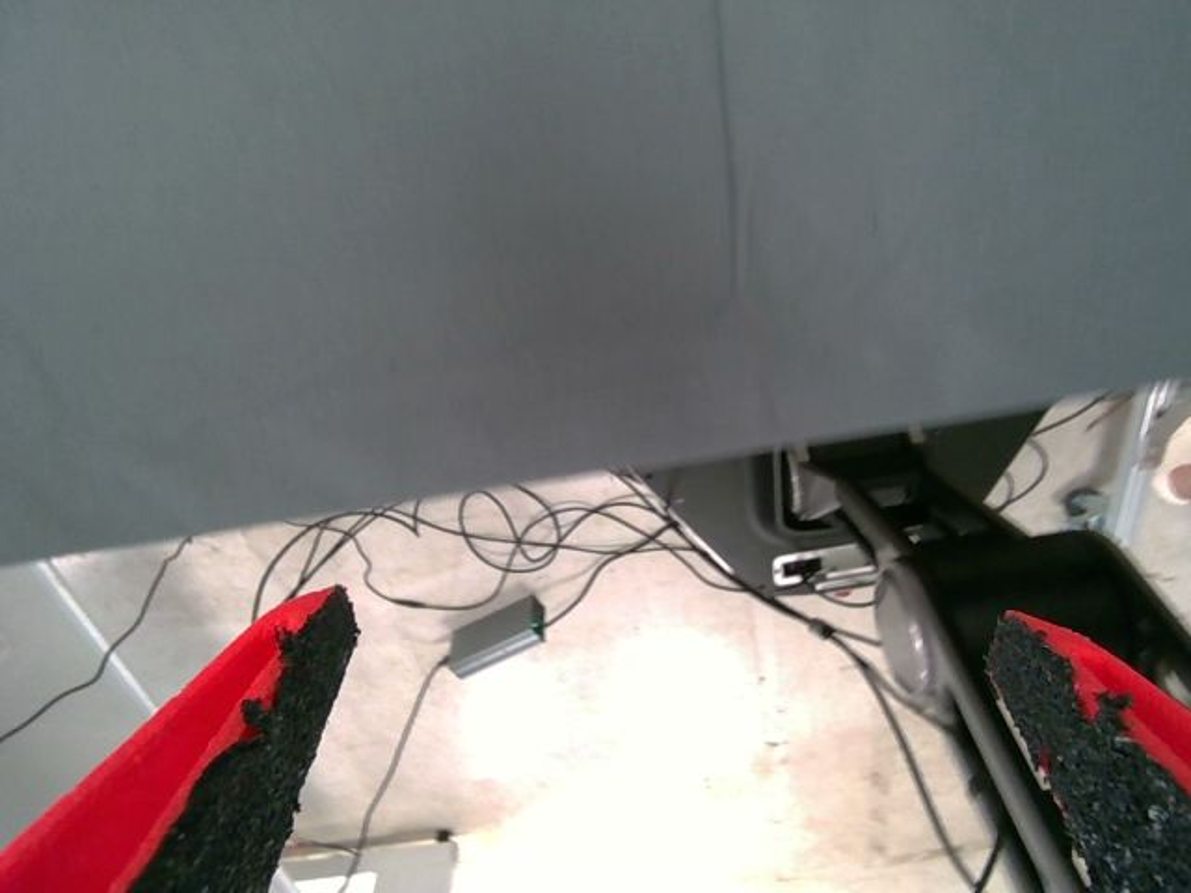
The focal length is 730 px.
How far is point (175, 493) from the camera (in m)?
0.28
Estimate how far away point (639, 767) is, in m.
1.83
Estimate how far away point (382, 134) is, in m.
0.22
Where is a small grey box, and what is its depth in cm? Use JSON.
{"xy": [514, 627], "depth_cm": 144.3}
